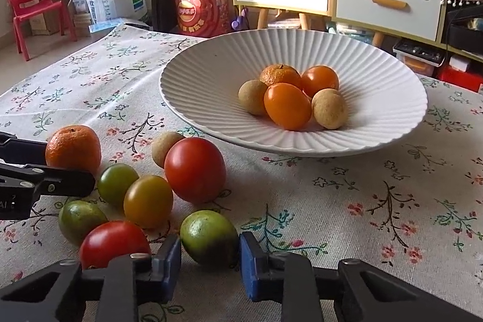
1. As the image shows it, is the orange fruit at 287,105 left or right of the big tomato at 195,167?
Right.
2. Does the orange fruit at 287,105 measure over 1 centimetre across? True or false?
True.
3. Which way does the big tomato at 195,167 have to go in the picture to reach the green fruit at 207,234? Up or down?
Down.
